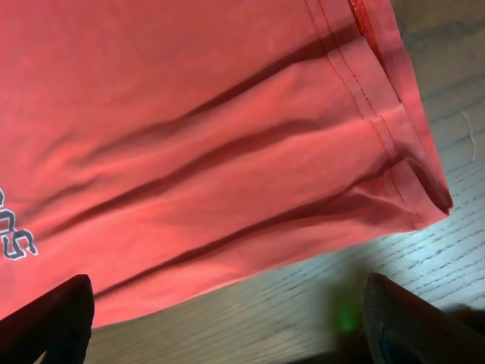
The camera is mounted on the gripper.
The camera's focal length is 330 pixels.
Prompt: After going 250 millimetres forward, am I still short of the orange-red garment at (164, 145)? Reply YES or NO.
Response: NO

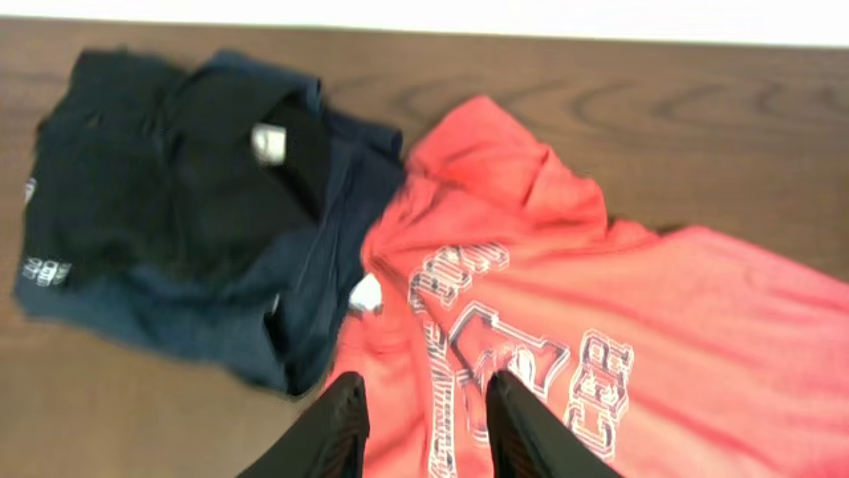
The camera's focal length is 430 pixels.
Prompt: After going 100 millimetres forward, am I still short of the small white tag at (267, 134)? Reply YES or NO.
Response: YES

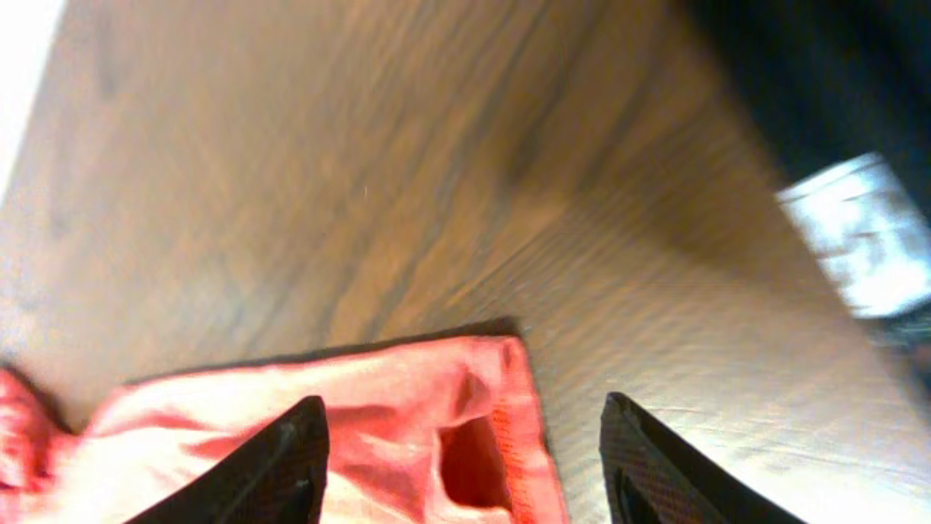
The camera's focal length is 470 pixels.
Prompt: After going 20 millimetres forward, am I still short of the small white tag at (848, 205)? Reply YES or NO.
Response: YES

